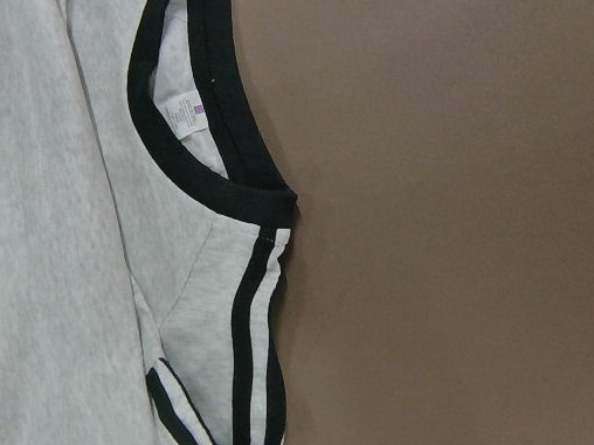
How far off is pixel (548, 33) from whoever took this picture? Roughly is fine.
approximately 29 centimeters
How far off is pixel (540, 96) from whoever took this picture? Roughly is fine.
approximately 28 centimeters
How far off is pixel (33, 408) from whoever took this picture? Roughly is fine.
approximately 33 centimeters
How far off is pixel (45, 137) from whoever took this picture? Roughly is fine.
approximately 34 centimeters
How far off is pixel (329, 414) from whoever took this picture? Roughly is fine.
approximately 30 centimeters
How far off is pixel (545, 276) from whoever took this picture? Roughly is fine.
approximately 28 centimeters
